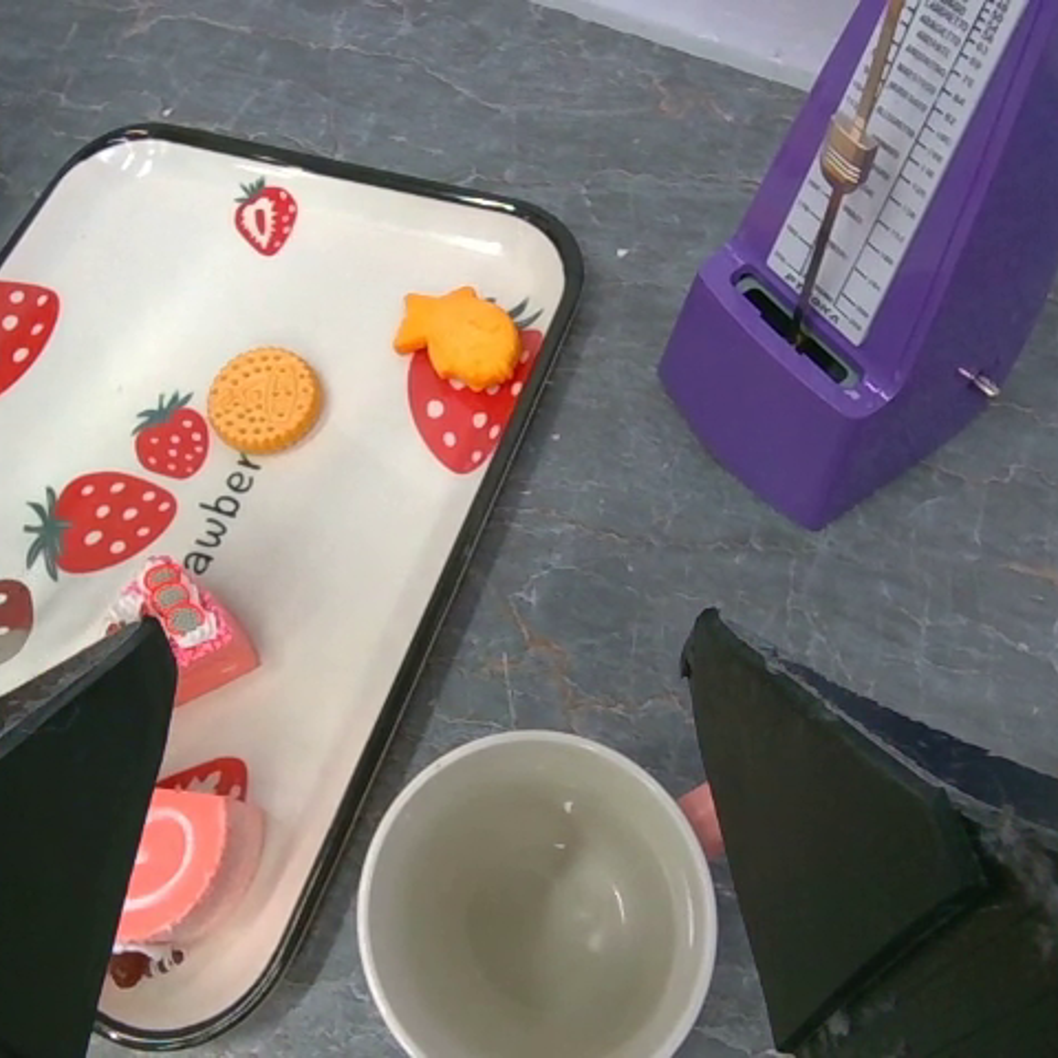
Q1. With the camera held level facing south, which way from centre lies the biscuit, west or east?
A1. east

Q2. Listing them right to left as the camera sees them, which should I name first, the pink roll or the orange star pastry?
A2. the orange star pastry

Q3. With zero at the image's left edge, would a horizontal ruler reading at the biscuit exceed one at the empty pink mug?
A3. no

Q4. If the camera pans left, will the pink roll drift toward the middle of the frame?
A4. yes

